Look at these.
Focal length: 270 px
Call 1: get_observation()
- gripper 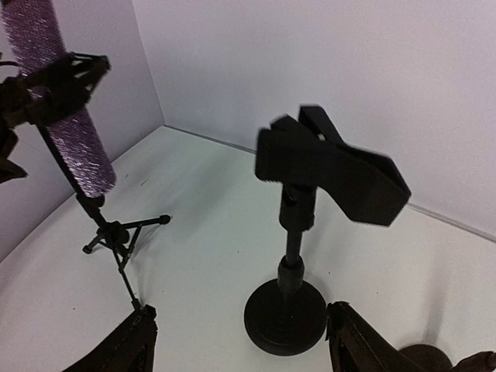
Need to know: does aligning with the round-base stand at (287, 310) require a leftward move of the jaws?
No
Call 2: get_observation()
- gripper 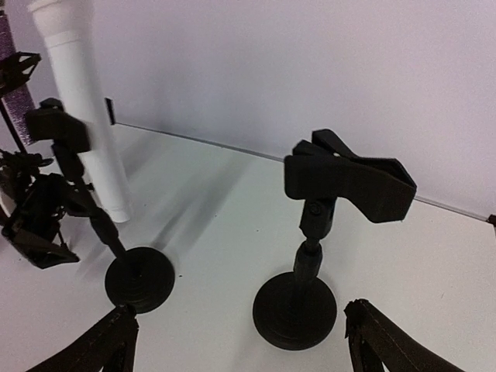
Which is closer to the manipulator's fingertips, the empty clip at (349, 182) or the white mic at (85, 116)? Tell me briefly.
Looks like the empty clip.
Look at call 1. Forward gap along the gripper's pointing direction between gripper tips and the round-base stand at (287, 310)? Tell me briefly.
Roughly 135 millimetres.
